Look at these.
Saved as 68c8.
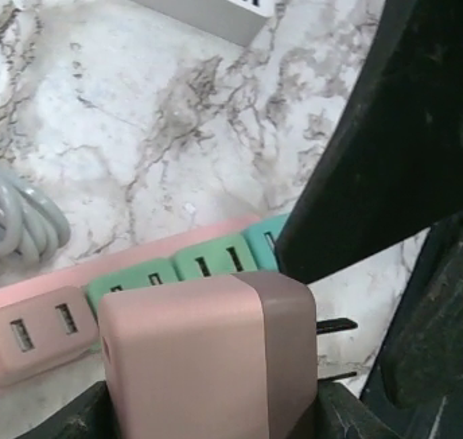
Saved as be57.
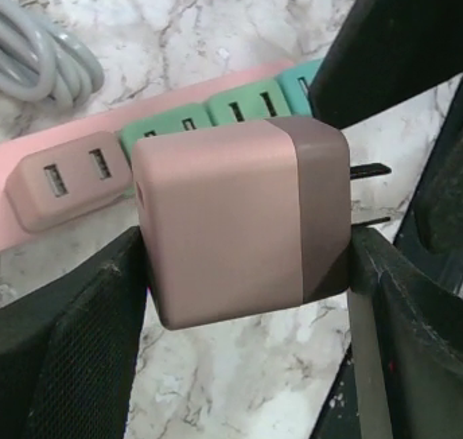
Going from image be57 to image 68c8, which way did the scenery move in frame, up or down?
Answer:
down
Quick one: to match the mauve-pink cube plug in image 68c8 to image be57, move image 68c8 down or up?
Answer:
up
